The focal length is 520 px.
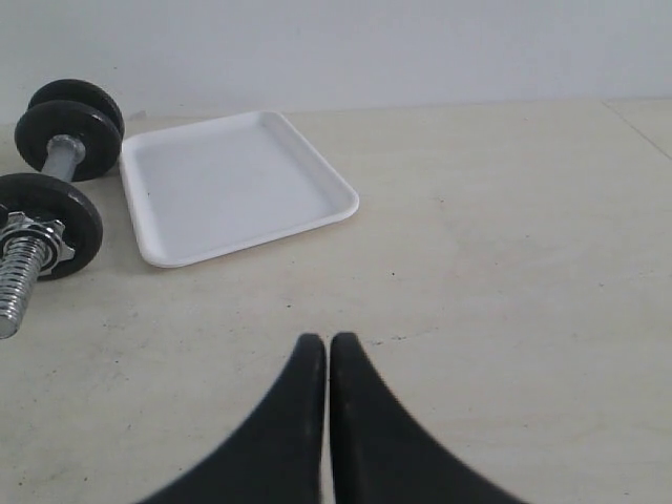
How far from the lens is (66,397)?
1.059 feet

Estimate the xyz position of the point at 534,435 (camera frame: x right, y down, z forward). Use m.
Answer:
(0.111, 0.114, 0.290)

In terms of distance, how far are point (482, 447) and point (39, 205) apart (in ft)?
1.11

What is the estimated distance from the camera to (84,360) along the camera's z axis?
346 millimetres

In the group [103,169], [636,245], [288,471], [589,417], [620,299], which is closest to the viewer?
[288,471]

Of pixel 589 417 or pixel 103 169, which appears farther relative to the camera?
pixel 103 169

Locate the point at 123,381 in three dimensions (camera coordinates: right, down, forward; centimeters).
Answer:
(-13.4, 9.6, 33.1)

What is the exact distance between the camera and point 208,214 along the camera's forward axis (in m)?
0.48

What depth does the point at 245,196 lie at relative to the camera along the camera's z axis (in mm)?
501

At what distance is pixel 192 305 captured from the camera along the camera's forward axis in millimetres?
385

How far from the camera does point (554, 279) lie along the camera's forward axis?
0.39 meters

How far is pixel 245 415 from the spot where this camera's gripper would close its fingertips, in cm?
20.8

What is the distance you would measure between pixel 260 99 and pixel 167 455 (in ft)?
1.52

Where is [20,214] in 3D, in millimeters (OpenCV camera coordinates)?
(-224, -11, 373)

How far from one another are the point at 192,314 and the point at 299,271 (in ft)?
0.29

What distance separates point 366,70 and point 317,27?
0.258 ft

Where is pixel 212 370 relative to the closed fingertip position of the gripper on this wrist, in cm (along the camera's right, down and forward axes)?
(-7.8, 5.8, 21.4)

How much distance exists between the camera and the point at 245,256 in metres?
0.43

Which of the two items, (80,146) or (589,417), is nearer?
(589,417)

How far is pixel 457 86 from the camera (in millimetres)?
652

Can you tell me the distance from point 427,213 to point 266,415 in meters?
0.40

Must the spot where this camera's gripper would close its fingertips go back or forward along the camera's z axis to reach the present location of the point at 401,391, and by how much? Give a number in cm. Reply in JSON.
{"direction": "forward", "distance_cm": 19.6}

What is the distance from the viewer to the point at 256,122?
637mm

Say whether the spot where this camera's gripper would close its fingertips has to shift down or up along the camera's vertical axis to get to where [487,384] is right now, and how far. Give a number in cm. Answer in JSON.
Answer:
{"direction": "down", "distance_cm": 6.3}

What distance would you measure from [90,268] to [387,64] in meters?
0.41

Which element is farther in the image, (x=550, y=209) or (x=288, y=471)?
(x=550, y=209)

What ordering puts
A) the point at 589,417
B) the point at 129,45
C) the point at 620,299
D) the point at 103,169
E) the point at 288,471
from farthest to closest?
the point at 129,45 > the point at 103,169 > the point at 620,299 > the point at 589,417 > the point at 288,471
